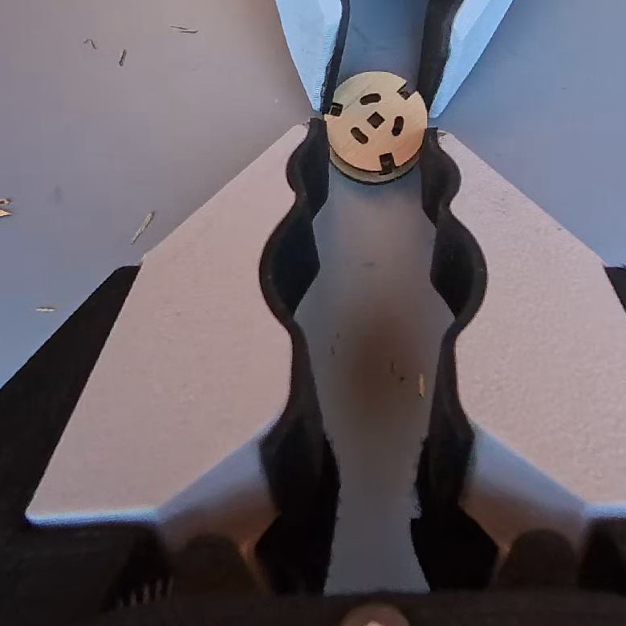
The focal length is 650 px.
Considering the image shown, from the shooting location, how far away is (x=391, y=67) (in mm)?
157

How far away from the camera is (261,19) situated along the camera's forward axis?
0.161m

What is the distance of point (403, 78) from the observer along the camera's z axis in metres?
0.157

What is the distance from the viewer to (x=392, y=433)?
15.3 centimetres

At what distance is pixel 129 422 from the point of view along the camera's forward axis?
0.258ft

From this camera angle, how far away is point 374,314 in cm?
15.5
